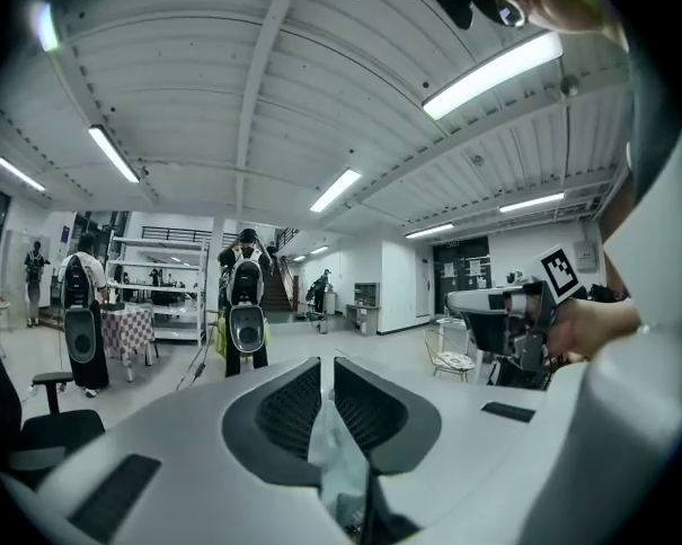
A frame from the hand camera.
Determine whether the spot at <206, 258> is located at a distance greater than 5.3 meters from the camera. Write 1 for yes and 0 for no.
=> 0
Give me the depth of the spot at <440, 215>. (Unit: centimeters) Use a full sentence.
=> Relative to the camera, the spot at <440, 215> sits at a depth of 360.7 centimeters.
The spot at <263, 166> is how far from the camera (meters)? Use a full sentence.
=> Measured from the camera, the spot at <263, 166> is 2.142 meters away.
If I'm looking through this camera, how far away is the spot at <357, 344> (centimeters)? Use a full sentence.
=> Looking through the camera, the spot at <357, 344> is about 335.4 centimeters away.
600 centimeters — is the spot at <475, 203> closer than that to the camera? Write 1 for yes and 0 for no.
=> 1
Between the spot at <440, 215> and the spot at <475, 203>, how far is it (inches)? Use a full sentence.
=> The distance of the spot at <475, 203> from the spot at <440, 215> is about 33.1 inches.
